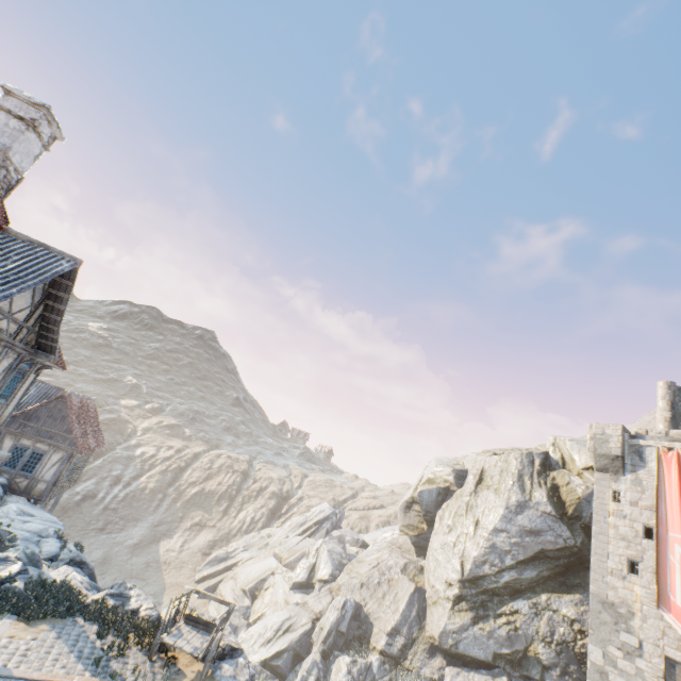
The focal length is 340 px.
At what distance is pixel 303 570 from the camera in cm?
3256

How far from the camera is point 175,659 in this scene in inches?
408

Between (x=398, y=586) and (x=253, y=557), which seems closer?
(x=398, y=586)

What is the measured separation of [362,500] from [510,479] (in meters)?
42.2

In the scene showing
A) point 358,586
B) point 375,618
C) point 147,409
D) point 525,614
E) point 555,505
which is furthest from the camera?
point 147,409

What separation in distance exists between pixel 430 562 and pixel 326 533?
49.0 ft

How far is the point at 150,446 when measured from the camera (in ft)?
185

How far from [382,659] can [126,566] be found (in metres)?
27.1

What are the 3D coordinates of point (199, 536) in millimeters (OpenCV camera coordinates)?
(-17624, 24540, 42562)

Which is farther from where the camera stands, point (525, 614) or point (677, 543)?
point (525, 614)

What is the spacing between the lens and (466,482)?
98.7 feet

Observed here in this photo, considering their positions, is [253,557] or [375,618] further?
[253,557]

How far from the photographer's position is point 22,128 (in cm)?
1148

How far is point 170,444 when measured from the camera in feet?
198

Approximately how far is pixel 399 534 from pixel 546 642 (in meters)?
16.8

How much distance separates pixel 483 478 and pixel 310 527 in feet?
72.6

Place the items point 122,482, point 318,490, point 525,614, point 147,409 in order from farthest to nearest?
point 147,409 → point 318,490 → point 122,482 → point 525,614

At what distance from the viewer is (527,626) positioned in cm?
2052

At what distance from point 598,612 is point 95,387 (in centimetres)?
7794

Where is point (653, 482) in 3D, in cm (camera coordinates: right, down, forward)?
(1718, 779, 1867)

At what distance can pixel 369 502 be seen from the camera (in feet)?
199

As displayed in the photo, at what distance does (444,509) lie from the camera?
30516 mm

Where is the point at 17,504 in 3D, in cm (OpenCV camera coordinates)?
(-1669, 849, 1759)
